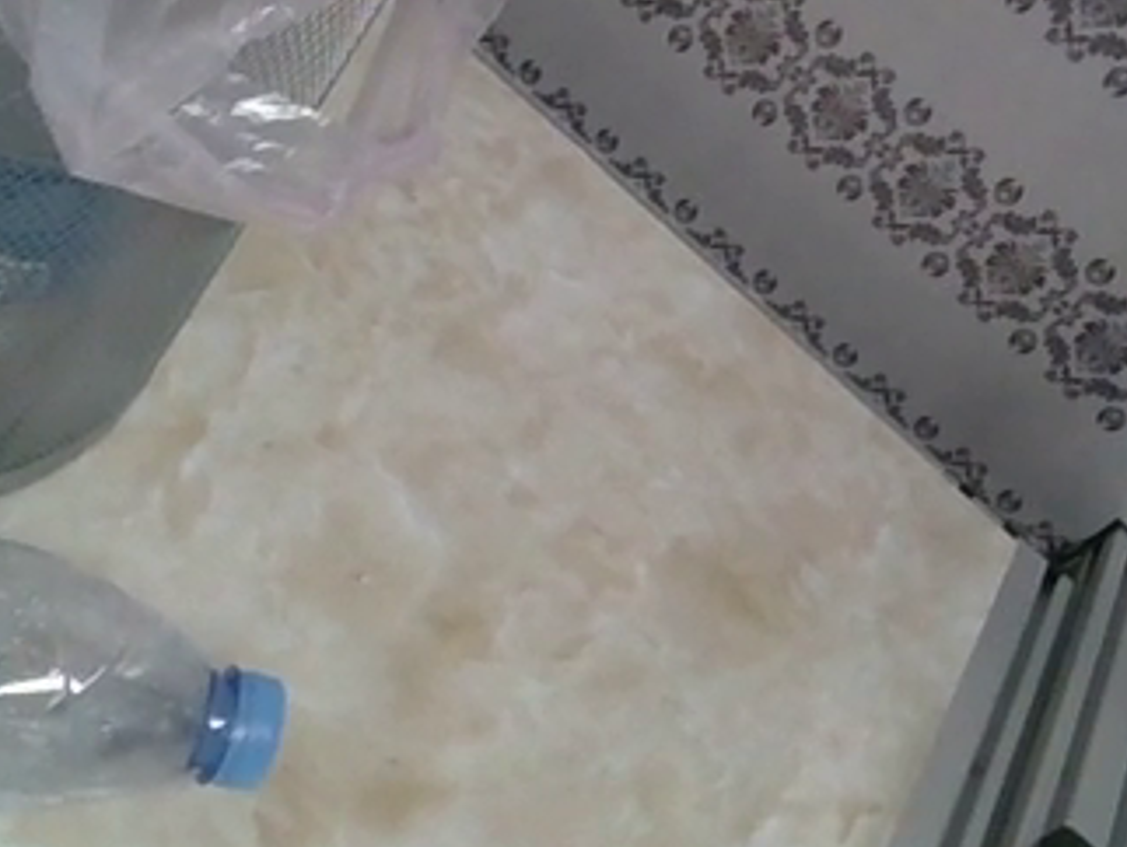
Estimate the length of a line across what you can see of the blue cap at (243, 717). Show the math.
True size: about 3.2 cm
Edge pixels: (224, 790), (255, 672)
Size in the image = sqrt((255 - 224)^2 + (790 - 672)^2) = 122 px
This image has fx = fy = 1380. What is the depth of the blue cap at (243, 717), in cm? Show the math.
Distance from the camera = focal length * true size / size in the image = 1380 * 3.2 / 122 = 36.2 cm
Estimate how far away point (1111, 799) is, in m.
0.587
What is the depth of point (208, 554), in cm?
45.0
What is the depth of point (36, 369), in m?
0.385
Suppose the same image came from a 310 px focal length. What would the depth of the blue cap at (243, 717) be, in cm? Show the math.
Distance from the camera = focal length * true size / size in the image = 310 * 3.2 / 122 = 8.1 cm
